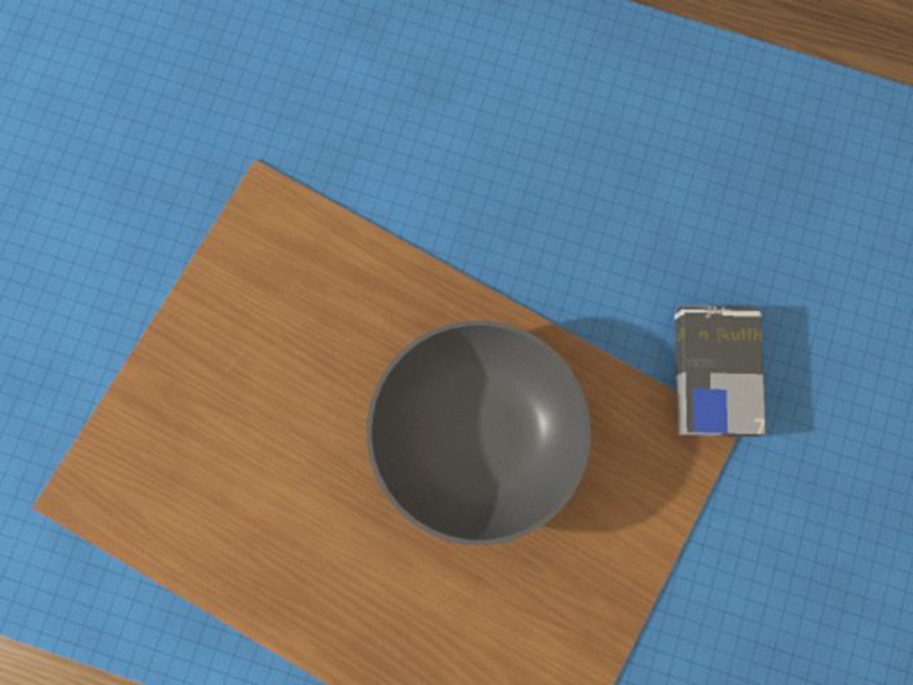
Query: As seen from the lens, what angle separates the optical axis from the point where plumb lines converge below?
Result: About 10 deg.
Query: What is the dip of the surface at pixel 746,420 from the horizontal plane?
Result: About 0 deg.
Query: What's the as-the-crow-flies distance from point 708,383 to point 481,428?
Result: About 14.0 centimeters.
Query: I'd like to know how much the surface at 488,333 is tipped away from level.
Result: About 68 deg.
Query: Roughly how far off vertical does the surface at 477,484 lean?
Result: About 85 deg.
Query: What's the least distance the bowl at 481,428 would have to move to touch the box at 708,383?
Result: About 6.5 centimeters.
